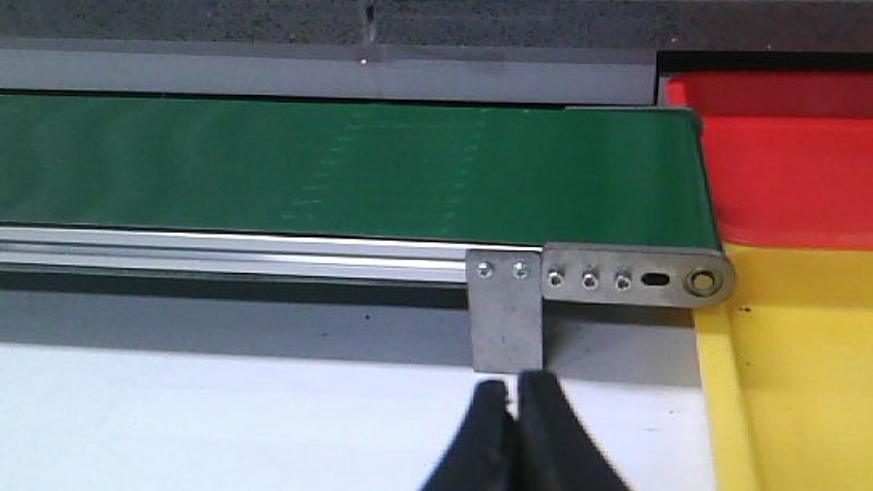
Input: how far r the fingers from the metal bracket at (504, 279)
In metres, please.
Output: 0.229 meters.
Input: Looking at the image, how far left or right of the fingertips is the green conveyor belt? In metres, please.
Output: 0.084 meters left.
Input: Is the yellow tray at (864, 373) right of the gripper or left of it?
Output: Right.
